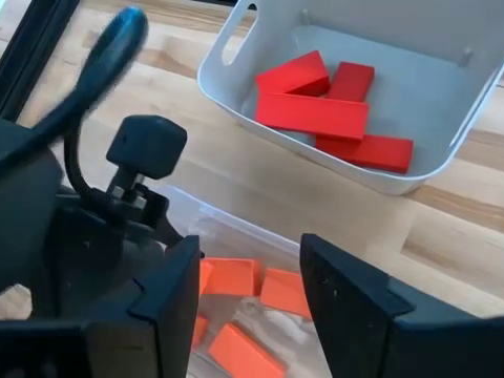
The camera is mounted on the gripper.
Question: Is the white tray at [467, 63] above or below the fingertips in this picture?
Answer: above

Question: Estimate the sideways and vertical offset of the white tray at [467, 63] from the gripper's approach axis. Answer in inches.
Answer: right 7.6 in / up 2.2 in

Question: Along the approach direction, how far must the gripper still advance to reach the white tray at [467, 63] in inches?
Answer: 7.9 in

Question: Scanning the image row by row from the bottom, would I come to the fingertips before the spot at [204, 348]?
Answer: no

